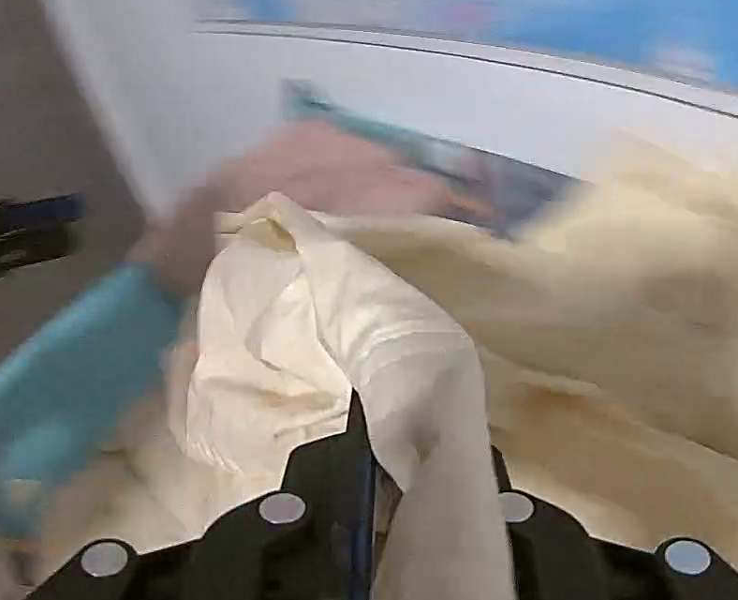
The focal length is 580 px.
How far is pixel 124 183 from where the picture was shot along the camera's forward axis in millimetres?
1569

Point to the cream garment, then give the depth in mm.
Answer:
(714, 348), 297 mm

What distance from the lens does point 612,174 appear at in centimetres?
35.9

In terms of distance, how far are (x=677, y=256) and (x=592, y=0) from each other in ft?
0.583

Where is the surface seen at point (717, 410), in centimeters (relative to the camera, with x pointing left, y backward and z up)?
(-18.8, -27.0, -6.3)

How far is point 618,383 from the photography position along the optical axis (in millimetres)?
314

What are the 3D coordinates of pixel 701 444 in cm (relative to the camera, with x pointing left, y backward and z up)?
(-17.3, -26.3, -7.9)

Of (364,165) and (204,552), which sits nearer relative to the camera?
(204,552)

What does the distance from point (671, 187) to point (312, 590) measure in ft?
1.126

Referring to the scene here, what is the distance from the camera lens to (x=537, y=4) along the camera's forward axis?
311 mm

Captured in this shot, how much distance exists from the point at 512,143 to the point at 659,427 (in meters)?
0.233

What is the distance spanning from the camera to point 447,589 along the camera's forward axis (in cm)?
6.8

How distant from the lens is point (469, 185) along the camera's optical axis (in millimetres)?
479

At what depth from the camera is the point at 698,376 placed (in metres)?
0.293

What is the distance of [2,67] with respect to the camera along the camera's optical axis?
1194 millimetres

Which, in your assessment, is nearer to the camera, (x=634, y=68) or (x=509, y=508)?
(x=509, y=508)

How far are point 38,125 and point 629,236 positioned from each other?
1.498 metres
